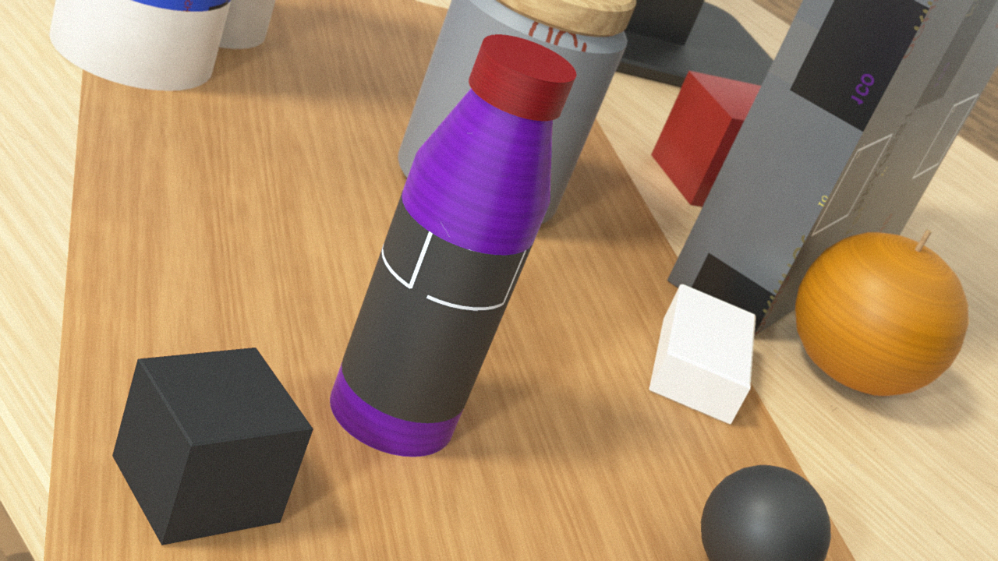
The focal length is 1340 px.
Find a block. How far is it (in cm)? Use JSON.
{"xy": [705, 354], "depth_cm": 53.8}
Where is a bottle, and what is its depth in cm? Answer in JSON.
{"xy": [454, 252], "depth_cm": 41.1}
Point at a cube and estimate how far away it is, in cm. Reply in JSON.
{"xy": [210, 443], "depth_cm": 36.5}
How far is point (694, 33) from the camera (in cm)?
94.3
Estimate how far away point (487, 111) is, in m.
0.399
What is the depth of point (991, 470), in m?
0.585
